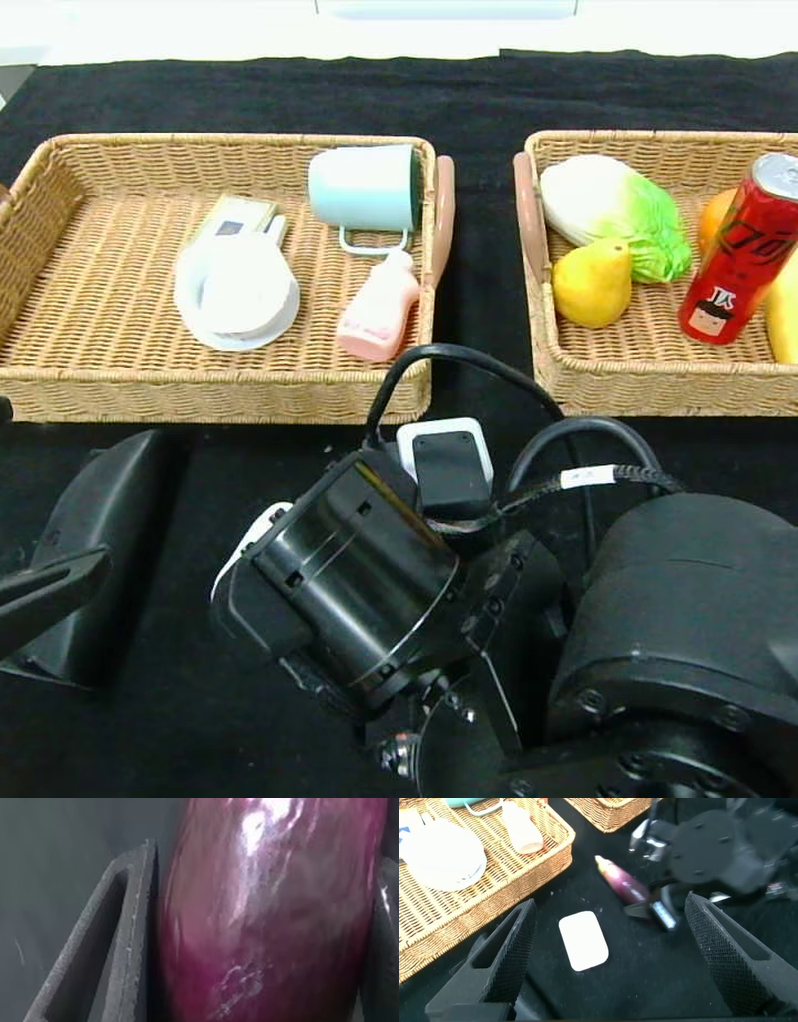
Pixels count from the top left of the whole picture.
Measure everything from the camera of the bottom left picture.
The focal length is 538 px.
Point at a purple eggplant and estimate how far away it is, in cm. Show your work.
Position in the image: (296, 834)
Edges: (173, 853), (373, 886)
Apparent span = sqrt((373 - 173)^2 + (886 - 853)^2) = 203 px
Physical span: about 4.5 cm
Depth = focal length * physical span / apparent span = 538 * 4.5 / 203 = 11.9 cm
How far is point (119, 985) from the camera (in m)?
0.100
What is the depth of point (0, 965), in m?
0.147
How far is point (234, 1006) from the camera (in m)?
0.113
